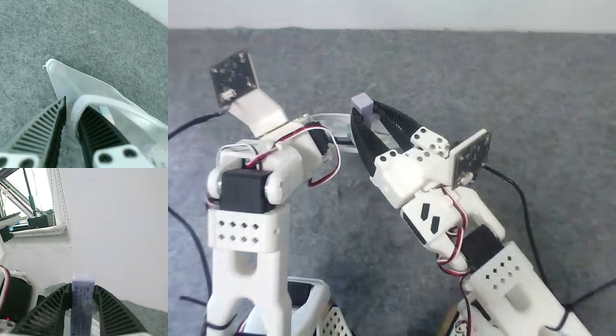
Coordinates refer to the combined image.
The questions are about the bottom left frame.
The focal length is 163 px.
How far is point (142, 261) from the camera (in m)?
0.487
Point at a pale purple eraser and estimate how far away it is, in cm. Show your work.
Position in the image: (81, 313)
Opposite edges: (72, 308), (92, 308)
Apparent size = 92 - 72 = 20 px
Real size ≈ 1.6 cm
Distance = focal length * real size / apparent size = 163 * 1.6 / 20 = 13.0 cm
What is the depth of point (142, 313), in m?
0.476
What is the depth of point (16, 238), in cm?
93.1
